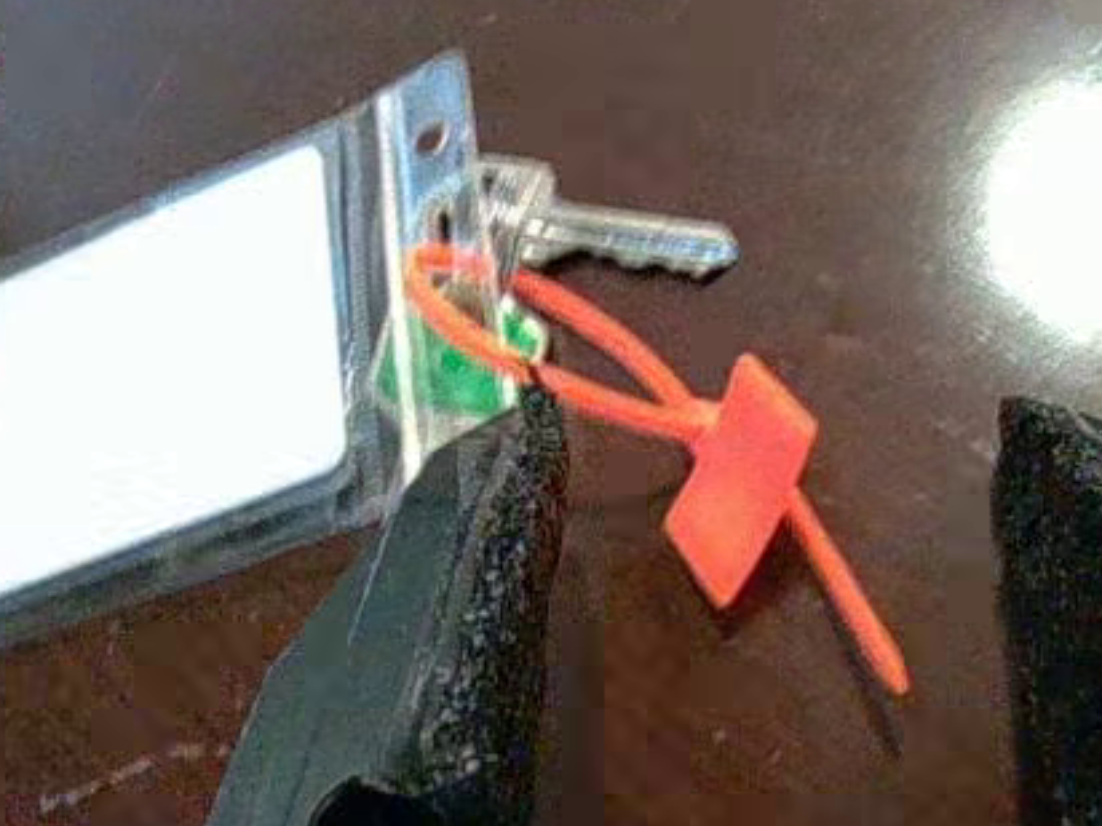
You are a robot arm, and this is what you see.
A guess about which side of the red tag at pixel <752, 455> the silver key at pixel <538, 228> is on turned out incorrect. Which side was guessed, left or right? right
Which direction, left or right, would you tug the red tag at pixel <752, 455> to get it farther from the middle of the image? right
